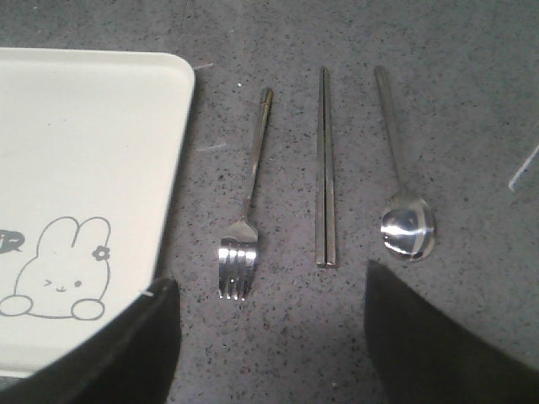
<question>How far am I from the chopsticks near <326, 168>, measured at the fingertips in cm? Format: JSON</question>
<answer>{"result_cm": 20.8}</answer>
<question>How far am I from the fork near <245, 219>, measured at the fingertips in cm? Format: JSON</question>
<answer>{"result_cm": 17.6}</answer>
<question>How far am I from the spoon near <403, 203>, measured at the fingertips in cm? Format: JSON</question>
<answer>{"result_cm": 20.5}</answer>
